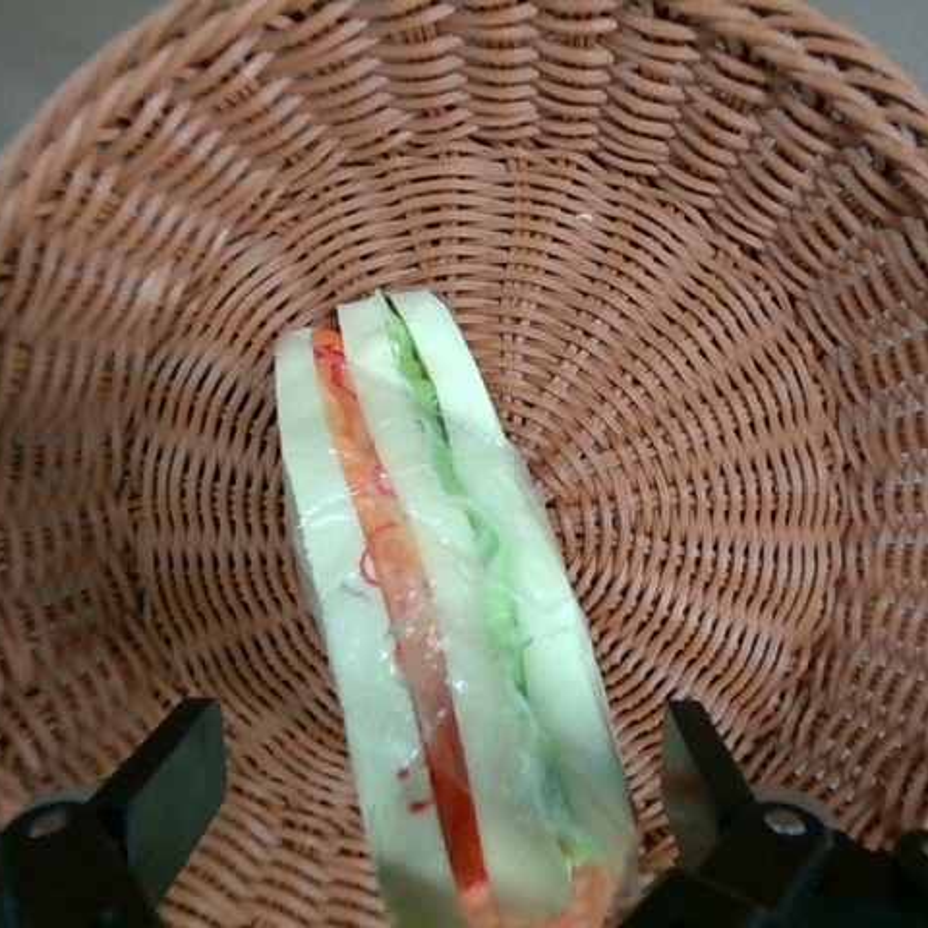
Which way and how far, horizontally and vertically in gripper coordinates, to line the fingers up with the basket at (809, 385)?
Right by 10.2 centimetres / up by 6.8 centimetres.

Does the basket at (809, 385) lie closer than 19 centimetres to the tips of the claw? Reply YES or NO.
YES.

